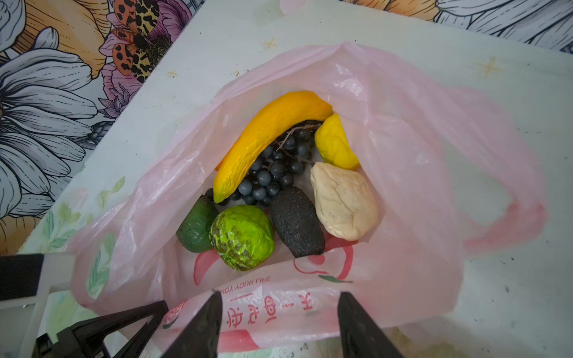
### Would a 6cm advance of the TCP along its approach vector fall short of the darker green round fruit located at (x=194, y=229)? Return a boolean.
True

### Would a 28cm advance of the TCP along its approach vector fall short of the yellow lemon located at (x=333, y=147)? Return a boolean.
False

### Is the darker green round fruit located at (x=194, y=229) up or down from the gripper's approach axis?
Down.

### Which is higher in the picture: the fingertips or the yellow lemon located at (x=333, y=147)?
The yellow lemon located at (x=333, y=147).

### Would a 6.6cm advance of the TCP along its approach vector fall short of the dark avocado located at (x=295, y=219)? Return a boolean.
True

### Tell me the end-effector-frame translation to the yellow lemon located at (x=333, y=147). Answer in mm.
Right 56mm, then up 25mm, then forward 155mm.

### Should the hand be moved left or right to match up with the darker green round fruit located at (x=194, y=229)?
Left.

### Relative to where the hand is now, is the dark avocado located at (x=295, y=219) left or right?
Right.

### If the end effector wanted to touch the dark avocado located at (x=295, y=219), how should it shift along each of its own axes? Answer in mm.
Right 14mm, then down 42mm, then forward 122mm.

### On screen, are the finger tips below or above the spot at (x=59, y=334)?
Above.

